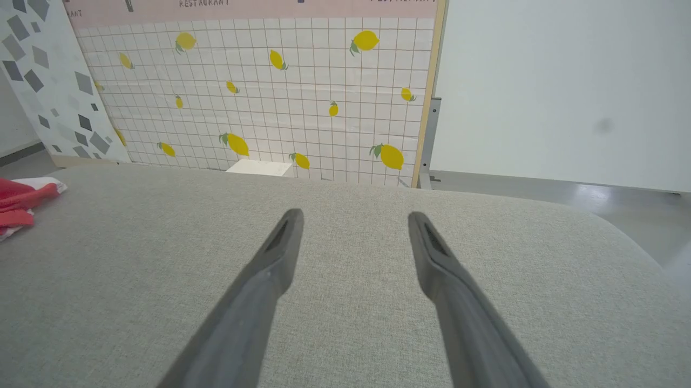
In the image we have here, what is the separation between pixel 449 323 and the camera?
7.1 cm

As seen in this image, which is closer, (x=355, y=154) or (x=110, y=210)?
(x=110, y=210)

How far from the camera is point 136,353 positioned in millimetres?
210

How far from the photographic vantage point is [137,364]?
8.02 inches

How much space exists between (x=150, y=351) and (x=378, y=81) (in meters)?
0.787

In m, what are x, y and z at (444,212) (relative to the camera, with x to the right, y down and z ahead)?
(0.142, 0.029, 0.381)

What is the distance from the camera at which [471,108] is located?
37.20 inches

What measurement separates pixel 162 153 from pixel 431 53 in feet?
3.573

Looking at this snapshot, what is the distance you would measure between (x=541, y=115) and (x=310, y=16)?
0.823 metres

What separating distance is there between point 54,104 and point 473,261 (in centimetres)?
164.6

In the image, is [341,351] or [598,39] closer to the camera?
[341,351]

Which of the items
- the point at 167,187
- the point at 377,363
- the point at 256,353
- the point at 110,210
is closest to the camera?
the point at 256,353

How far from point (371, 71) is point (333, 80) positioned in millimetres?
118

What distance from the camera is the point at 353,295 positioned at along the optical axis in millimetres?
255

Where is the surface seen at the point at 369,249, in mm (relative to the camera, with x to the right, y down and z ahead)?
(28, 67, 307)

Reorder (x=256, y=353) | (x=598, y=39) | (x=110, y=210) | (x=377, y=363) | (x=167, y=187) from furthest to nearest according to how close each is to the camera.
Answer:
(x=598, y=39), (x=167, y=187), (x=110, y=210), (x=377, y=363), (x=256, y=353)

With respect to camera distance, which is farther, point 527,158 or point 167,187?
point 527,158

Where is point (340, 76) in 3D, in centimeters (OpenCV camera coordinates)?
(-1.4, -35.0, 81.1)

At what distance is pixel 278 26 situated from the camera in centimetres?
77.4

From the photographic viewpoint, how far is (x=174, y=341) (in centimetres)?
21.8

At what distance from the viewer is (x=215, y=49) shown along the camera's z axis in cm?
84.0

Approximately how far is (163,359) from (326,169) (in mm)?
814

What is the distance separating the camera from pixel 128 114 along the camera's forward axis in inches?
40.74
